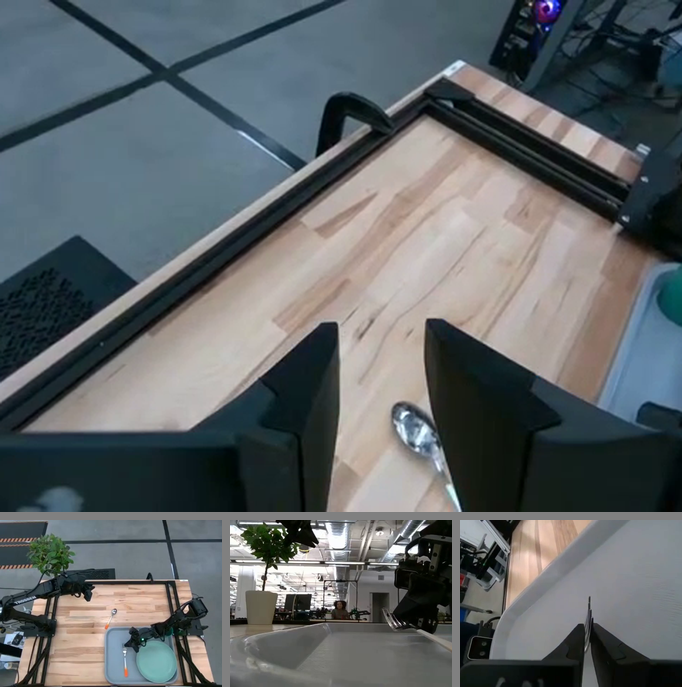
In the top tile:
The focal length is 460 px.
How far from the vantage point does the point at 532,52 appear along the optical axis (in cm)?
240.9

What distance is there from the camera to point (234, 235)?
47.8 cm

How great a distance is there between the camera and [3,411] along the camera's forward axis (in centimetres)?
34.0

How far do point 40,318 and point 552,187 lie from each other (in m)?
0.79

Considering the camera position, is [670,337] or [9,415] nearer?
[9,415]

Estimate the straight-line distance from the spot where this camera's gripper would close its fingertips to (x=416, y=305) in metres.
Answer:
0.38

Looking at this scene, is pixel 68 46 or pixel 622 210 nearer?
pixel 622 210

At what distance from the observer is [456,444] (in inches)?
3.31

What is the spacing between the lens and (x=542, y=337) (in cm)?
48.3

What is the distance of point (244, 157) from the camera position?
184.0 centimetres

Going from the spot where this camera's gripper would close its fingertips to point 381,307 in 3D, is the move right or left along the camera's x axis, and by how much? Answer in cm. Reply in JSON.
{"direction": "right", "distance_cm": 3.2}

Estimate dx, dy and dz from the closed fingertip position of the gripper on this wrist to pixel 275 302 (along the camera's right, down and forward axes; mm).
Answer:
(-75, 26, 346)

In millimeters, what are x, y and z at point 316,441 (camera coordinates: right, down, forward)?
(-4, 28, 69)

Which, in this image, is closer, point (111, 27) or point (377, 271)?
point (377, 271)

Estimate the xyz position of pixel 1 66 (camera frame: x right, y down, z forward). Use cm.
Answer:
(-143.6, -80.4, 193.1)

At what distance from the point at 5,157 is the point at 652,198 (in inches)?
76.51

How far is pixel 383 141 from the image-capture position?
62.3 centimetres

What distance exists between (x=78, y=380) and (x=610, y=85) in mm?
3026

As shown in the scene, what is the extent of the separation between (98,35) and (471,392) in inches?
103.89

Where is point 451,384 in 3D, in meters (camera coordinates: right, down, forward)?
(0.020, 0.024, 0.085)

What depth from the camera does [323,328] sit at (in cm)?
10.1

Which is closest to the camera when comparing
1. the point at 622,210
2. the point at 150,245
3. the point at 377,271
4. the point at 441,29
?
the point at 377,271

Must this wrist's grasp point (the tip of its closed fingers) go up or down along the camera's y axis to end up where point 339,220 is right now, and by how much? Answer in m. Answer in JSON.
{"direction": "up", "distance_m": 0.060}

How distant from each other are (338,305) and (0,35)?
8.016 feet

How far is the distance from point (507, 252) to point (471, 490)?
50.7 centimetres

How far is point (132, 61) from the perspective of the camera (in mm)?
2101

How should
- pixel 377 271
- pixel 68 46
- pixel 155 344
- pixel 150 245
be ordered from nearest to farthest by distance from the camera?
pixel 155 344
pixel 377 271
pixel 150 245
pixel 68 46
